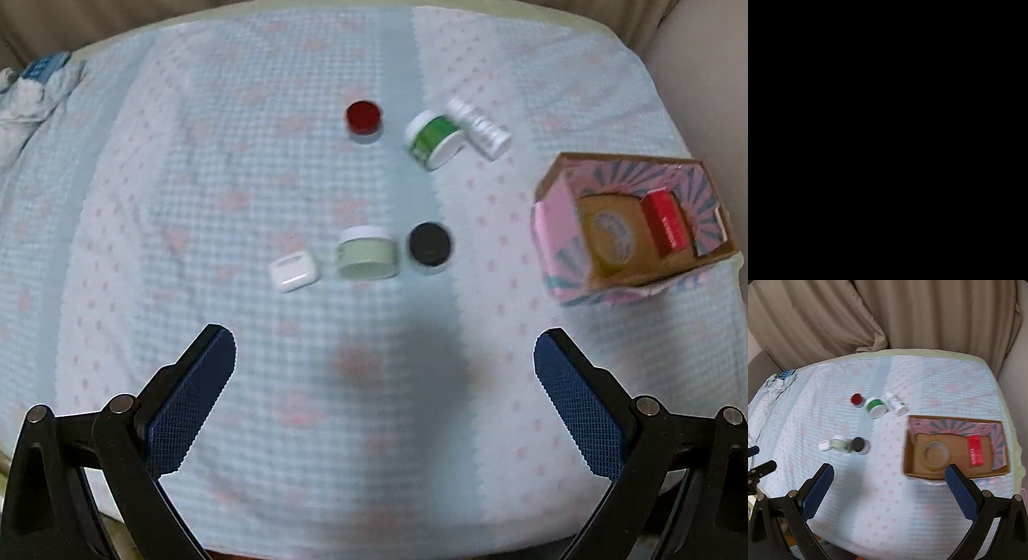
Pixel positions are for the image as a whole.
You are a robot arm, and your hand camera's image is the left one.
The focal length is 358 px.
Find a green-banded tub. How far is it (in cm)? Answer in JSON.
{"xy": [433, 139], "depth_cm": 48.4}
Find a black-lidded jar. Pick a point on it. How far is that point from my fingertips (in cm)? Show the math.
Where the fingertips would meet: pixel (382, 331), depth ≈ 13.1 cm
Black-lidded jar: pixel (430, 244), depth ≈ 44.2 cm
Forward = object depth − fingertip depth = 44.2 − 13.1 = 31.1 cm
Right of the fingertips ≈ 5.9 cm
Down from the fingertips ≈ -2.6 cm
Total distance = √(forward² + right² + down²) = √(31.1² + 5.9² + (-2.6)²) = 31.8 cm
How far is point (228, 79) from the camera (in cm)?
60.4
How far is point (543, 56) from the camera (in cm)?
64.8
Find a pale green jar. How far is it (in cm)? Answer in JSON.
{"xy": [367, 253], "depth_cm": 42.0}
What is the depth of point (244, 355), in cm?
40.9
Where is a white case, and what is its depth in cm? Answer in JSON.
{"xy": [293, 272], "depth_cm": 45.2}
